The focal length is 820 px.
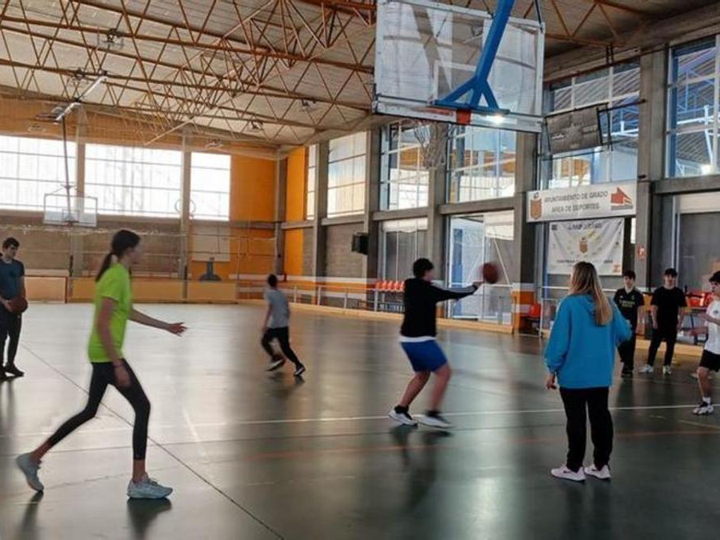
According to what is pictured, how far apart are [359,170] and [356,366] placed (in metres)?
24.1

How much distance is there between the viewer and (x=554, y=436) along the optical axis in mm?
8347

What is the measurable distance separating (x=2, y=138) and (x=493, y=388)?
108 ft

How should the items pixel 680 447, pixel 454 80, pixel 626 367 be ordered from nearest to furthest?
pixel 680 447
pixel 454 80
pixel 626 367

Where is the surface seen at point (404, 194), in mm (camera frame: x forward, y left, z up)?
(34706, -1863, 3173)

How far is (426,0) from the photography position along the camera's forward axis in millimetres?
12664

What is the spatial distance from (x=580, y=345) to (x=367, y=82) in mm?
24814

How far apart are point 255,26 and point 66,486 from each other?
73.5 feet

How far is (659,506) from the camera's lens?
5.83 m

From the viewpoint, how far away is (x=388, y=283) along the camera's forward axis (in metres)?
33.9

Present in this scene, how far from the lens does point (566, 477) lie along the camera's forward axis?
21.3 feet

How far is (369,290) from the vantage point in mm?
35881

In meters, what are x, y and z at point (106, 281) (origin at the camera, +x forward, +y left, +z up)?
(5.41, 1.70, -0.07)

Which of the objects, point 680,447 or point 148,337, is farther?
point 148,337

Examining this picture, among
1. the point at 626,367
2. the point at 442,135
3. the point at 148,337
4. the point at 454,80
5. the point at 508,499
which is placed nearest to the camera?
the point at 508,499

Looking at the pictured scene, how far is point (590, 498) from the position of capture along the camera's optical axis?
6004 mm

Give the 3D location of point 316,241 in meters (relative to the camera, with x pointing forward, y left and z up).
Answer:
(40.10, 2.14, 1.41)

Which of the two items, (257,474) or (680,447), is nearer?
(257,474)

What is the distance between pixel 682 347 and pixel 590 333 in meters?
15.3

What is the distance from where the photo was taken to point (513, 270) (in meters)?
28.2

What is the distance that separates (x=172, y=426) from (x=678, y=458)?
4.81 meters

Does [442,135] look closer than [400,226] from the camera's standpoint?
Yes

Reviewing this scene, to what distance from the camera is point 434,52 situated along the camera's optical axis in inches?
473
